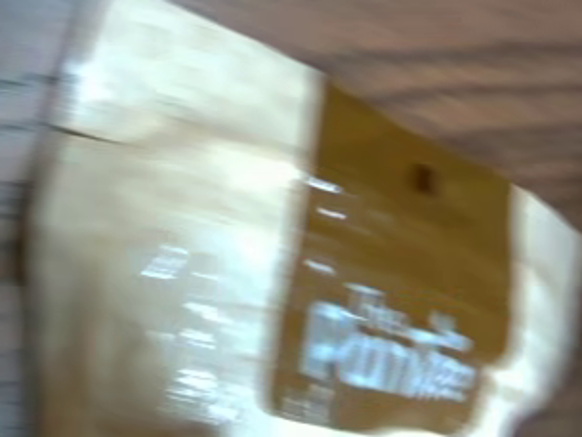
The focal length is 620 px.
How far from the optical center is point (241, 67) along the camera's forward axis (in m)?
0.118

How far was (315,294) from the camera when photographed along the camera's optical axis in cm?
12.2

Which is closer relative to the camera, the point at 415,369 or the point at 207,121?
the point at 207,121

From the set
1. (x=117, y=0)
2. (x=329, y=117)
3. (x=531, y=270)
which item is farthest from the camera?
(x=531, y=270)

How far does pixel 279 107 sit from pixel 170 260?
36mm

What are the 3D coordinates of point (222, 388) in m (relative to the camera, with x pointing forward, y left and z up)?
(0.116, 0.013, -0.032)

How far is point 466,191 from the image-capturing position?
151 mm

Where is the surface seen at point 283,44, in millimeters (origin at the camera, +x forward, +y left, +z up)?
(126, 2, 34)

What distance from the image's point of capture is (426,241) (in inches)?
5.35

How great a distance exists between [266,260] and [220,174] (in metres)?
0.018

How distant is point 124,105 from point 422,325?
7.6 cm

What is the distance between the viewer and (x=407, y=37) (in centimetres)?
14.3

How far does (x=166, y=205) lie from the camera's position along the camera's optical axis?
10.9cm

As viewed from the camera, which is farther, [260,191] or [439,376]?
[439,376]

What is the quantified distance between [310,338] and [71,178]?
2.15 inches

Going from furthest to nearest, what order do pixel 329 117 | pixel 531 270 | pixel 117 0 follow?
pixel 531 270, pixel 329 117, pixel 117 0

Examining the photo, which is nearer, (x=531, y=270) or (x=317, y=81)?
(x=317, y=81)

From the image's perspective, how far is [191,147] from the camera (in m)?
0.112

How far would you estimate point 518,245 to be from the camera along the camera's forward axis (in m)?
0.163

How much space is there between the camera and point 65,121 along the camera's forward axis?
0.345 feet

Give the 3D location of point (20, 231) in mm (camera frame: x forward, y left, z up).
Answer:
(105, 48, -2)

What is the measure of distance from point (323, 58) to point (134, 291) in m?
0.062
